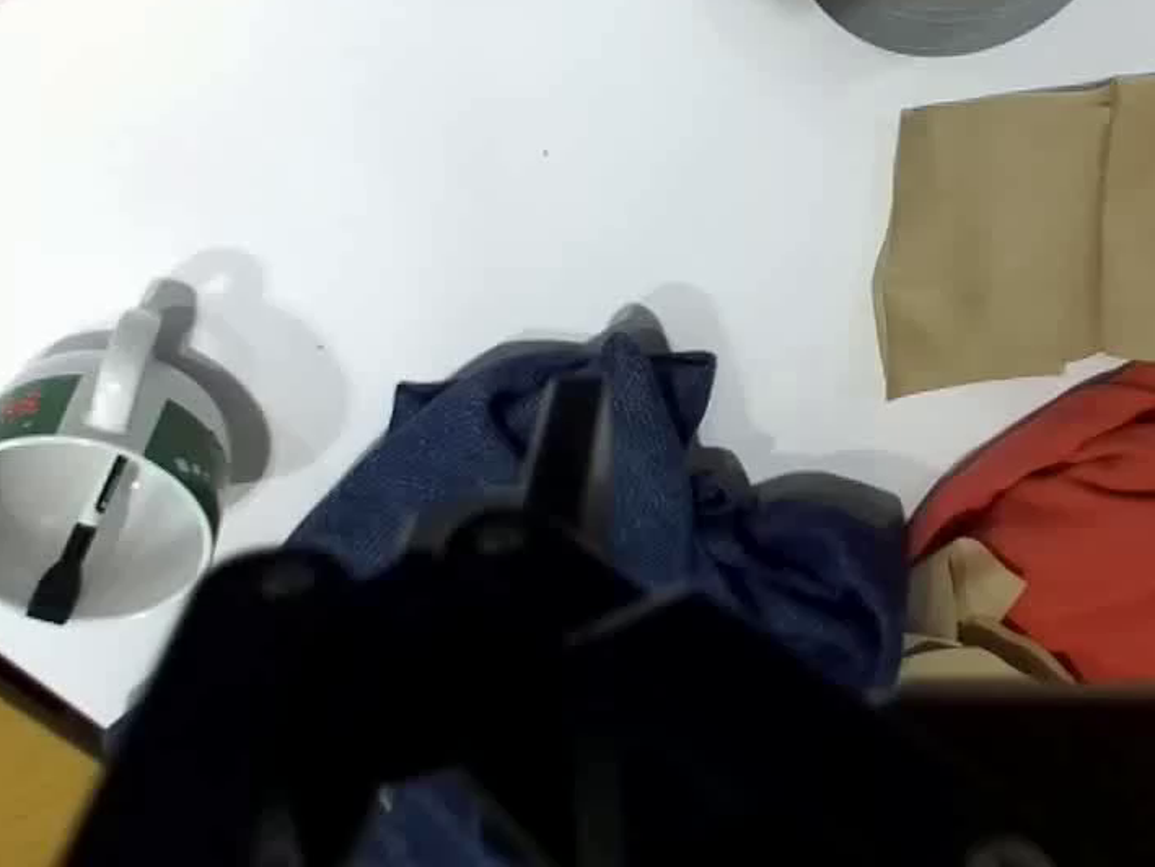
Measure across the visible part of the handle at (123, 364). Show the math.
True size ≈ 6.2 cm
Opposite edges: (101, 433), (143, 308)
Size in the image = √((143 - 101)² + (433 - 308)²) = 132 px
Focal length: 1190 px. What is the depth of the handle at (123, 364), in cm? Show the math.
Distance from the camera = focal length × true size / size in the image = 1190 × 6.2 / 132 = 55.9 cm
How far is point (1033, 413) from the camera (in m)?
0.715
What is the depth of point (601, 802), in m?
0.098
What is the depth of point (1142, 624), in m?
0.734
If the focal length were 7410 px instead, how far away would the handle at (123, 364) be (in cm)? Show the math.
Distance from the camera = focal length × true size / size in the image = 7410 × 6.2 / 132 = 348.0 cm
